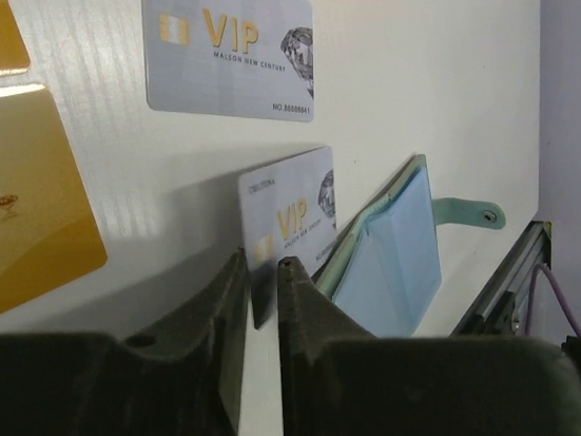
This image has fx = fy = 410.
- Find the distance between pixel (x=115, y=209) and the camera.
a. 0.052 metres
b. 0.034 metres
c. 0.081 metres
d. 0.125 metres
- d. 0.125 metres
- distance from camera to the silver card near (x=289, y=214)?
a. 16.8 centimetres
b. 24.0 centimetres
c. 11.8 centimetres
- a. 16.8 centimetres
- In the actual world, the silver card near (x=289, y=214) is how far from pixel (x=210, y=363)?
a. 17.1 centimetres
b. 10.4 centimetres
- b. 10.4 centimetres
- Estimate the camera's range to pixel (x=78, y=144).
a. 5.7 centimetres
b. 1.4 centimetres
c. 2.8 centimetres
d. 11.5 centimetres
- d. 11.5 centimetres
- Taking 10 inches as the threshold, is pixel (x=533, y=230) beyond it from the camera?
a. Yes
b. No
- a. Yes
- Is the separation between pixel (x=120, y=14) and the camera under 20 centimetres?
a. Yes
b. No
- a. Yes
